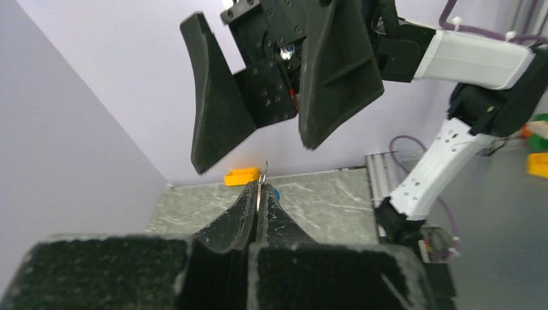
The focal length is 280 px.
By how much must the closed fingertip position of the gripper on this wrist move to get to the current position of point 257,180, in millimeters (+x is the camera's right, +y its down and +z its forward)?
(-46, 61, 770)

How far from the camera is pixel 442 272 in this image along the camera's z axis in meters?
0.572

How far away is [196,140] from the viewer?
17.7 cm

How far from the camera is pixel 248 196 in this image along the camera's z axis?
4.77 inches

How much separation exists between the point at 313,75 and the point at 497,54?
0.329m

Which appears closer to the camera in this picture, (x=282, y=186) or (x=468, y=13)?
(x=468, y=13)

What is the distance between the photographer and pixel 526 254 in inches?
21.81

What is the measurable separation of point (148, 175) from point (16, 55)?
471 millimetres

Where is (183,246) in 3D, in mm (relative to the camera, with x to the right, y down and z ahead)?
(-11, 11, 34)

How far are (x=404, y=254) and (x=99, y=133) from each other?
0.908m

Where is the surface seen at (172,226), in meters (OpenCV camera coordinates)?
(-0.317, 0.220, 0.877)

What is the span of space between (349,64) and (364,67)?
16mm

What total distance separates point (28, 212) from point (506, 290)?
979mm

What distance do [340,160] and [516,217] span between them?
438mm

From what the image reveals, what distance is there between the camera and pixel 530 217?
600mm

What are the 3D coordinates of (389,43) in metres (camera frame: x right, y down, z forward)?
(0.108, -0.105, 0.257)

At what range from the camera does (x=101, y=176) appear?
0.775 metres

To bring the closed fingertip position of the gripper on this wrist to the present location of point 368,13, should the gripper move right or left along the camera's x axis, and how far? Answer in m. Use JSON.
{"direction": "right", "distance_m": 0.092}

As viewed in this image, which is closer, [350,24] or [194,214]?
[350,24]

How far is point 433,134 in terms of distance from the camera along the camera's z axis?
76.6 centimetres

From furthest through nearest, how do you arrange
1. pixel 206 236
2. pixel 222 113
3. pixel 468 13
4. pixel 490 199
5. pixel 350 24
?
pixel 490 199, pixel 468 13, pixel 222 113, pixel 350 24, pixel 206 236

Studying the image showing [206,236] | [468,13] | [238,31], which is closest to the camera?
[206,236]

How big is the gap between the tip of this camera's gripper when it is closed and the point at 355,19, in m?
0.112

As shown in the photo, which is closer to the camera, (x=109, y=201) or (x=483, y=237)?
(x=483, y=237)

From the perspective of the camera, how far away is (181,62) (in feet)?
2.272

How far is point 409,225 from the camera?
1.726 feet

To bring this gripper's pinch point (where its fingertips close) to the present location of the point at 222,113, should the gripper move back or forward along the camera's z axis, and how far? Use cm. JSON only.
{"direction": "forward", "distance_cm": 4.9}
